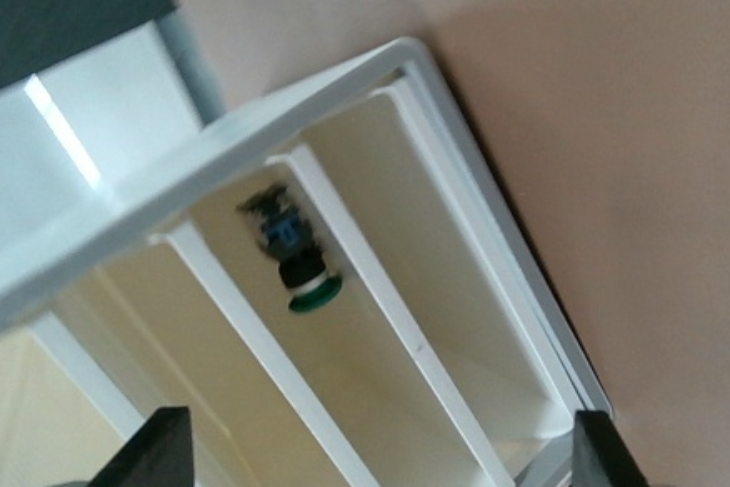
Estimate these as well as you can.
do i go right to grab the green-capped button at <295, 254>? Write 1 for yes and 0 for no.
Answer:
0
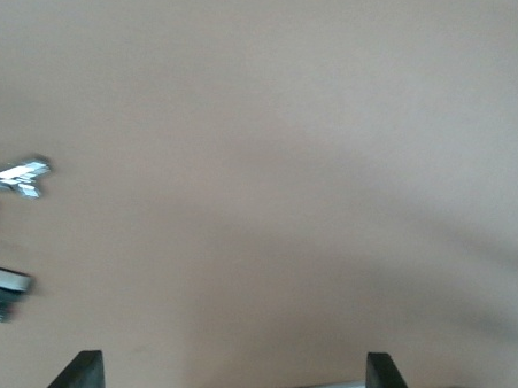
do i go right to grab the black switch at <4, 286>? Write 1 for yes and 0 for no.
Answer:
0
